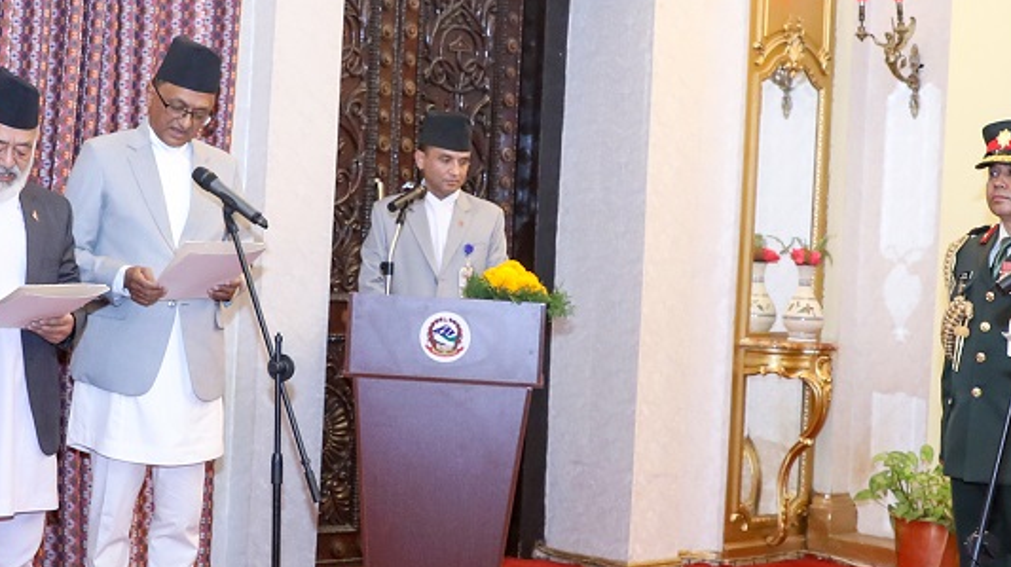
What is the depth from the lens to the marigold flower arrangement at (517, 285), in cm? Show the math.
Edge pixels: (466, 278), (570, 304)
Actual span across the line of sight: about 35.0 cm
Apparent span = sqrt((570 - 466)^2 + (304 - 278)^2) = 107 px
Focal length: about 1940 px
Depth = focal length * actual span / apparent span = 1940 * 35.0 / 107 = 634.6 cm
